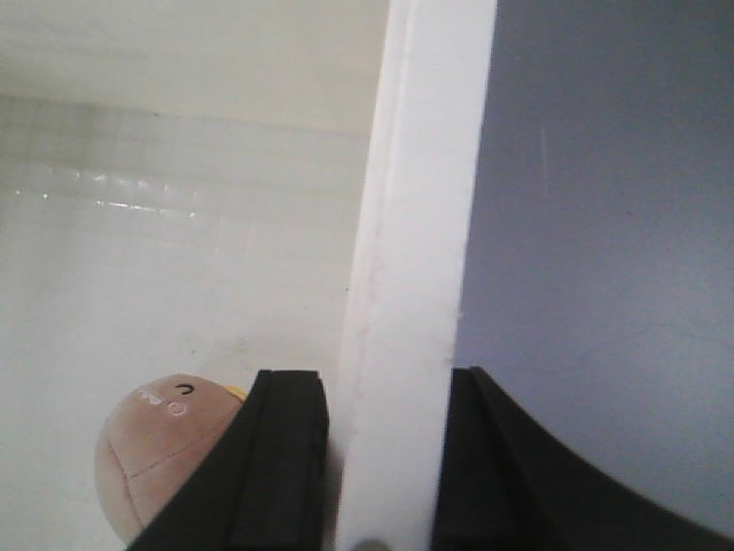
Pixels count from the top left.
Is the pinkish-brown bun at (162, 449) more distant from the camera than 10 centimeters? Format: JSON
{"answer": true}
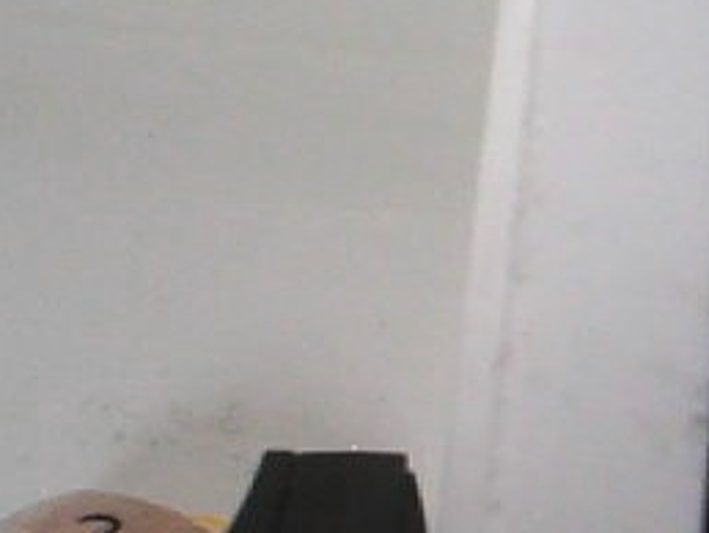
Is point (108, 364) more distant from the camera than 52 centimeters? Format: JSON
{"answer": false}
